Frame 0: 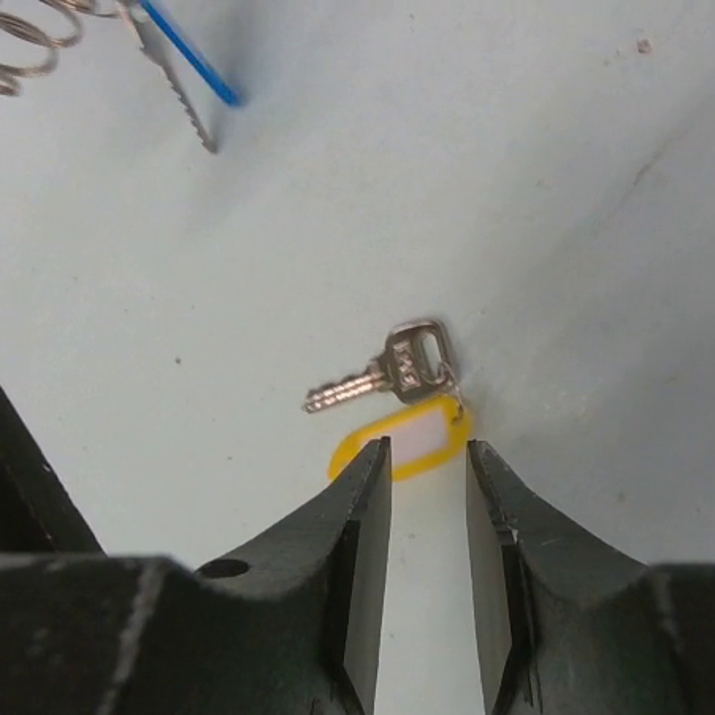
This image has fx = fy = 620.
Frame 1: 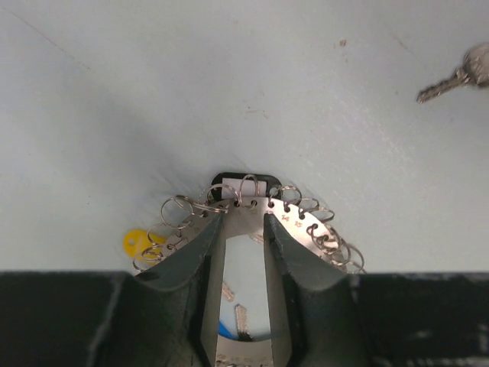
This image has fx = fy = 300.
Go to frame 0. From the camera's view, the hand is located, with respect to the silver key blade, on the right.
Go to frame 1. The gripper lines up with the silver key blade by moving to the right.
